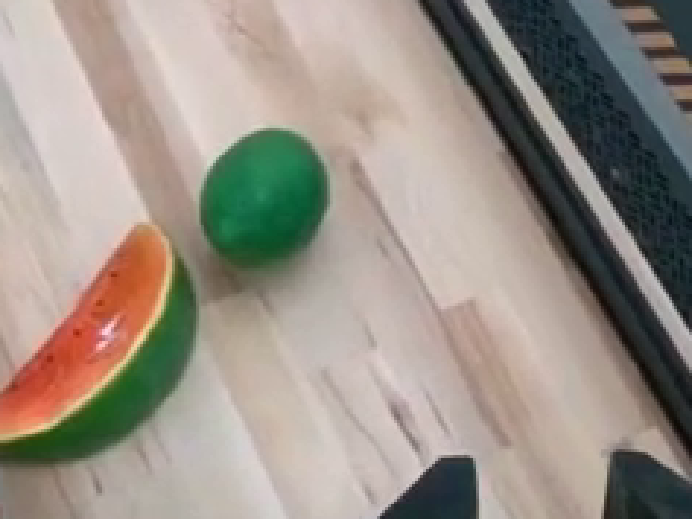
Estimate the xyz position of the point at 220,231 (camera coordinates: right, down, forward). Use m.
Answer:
(-0.067, -0.014, 0.534)

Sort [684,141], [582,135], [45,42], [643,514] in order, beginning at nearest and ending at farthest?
1. [643,514]
2. [45,42]
3. [582,135]
4. [684,141]

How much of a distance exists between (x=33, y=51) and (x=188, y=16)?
98 millimetres

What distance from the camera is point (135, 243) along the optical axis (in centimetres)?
54.1

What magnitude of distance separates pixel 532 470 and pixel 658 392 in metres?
0.095

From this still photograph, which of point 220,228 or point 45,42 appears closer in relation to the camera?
point 220,228

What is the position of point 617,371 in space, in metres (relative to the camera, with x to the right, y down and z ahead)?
(0.165, 0.068, 0.556)

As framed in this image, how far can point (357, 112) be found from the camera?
24.49 inches

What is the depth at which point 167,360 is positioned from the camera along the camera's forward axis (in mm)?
509

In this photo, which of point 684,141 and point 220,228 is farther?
point 684,141

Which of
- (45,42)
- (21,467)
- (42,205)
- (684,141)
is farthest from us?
(684,141)

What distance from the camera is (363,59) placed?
25.28 inches

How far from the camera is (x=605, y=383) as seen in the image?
1.808 ft

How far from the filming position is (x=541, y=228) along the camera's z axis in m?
0.596

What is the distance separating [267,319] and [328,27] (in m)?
0.217

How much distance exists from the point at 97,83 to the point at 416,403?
0.280m

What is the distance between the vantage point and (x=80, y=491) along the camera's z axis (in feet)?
1.629

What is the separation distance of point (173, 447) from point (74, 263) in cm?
12.3

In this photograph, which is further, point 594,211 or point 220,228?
point 594,211

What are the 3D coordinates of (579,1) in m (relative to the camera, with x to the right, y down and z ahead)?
(0.442, -0.482, 1.773)

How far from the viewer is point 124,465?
0.505 metres

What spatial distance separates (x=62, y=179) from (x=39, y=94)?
6.2 centimetres

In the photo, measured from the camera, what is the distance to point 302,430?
1.712 feet
